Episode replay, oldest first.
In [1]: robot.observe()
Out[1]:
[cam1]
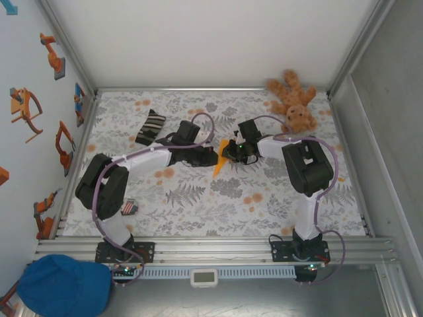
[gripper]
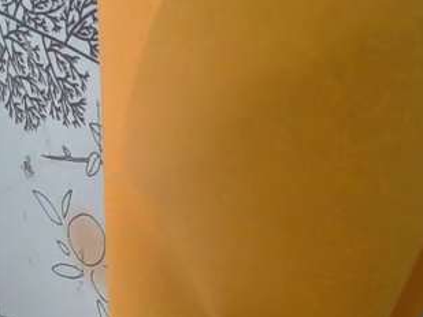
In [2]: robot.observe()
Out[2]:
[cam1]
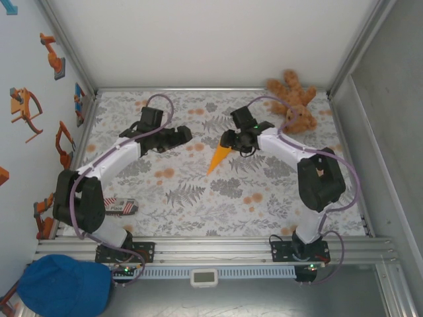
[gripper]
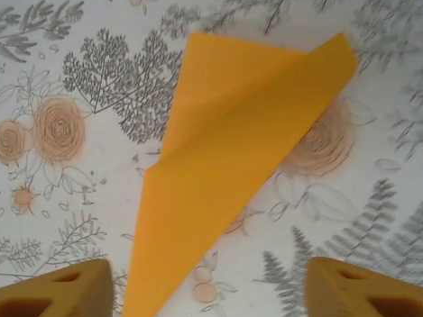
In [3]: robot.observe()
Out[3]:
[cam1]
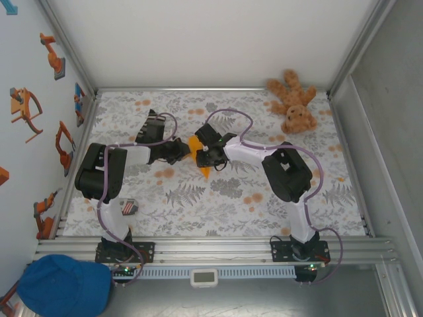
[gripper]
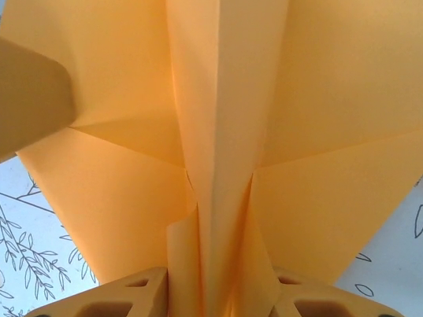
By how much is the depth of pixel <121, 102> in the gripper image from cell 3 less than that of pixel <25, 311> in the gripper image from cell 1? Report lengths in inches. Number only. 1.9
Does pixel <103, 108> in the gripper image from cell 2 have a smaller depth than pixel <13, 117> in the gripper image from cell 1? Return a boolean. false
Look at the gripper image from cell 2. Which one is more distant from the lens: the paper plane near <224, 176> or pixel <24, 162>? pixel <24, 162>
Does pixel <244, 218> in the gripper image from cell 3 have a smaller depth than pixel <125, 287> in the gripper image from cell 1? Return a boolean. true
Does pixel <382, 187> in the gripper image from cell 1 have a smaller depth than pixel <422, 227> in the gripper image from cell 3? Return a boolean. true
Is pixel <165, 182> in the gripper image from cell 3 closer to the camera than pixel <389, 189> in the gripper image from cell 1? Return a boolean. false
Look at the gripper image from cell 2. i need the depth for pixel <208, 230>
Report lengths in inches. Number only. 6.9
